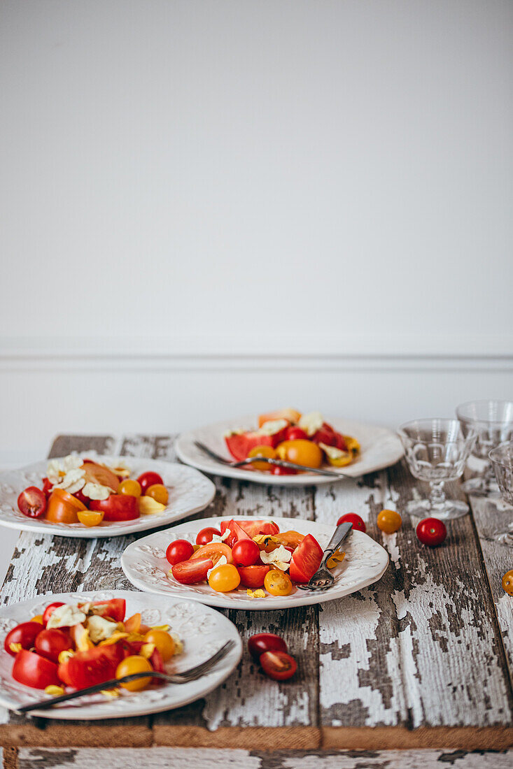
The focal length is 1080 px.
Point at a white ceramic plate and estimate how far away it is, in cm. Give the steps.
Position in the image: (162, 583)
Edges: (123, 567), (387, 564)
Apparent size = √((387 - 123)² + (567 - 564)²) = 264 px
Real size ≈ 27.0 cm
Distance = focal length × real size / apparent size = 1080 × 27.0 / 264 = 110.5 cm
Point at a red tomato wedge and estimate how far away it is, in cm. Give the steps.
Position in the image: (35, 670)
Edges: (14, 661), (60, 682)
Apparent size = √((60 - 14)² + (682 - 661)²) = 51 px
Real size ≈ 4.4 cm
Distance = focal length × real size / apparent size = 1080 × 4.4 / 51 = 93.2 cm
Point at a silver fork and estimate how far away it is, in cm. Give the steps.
Position in the image: (133, 677)
Edges: (15, 710), (234, 646)
Apparent size = √((234 - 15)² + (710 - 646)²) = 228 px
Real size ≈ 19.6 cm
Distance = focal length × real size / apparent size = 1080 × 19.6 / 228 = 92.8 cm
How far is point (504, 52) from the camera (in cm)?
153.2
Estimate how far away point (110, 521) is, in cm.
124.0
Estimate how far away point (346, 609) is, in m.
1.086
